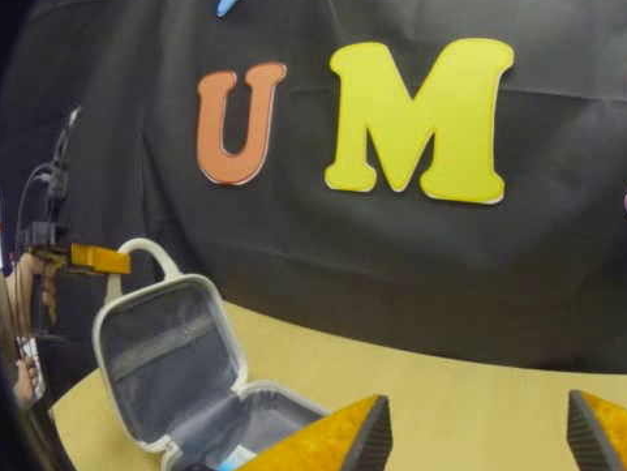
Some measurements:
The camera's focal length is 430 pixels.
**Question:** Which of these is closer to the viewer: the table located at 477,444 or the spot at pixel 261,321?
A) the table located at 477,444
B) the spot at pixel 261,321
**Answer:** A)

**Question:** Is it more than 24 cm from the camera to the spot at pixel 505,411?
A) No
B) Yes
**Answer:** B)

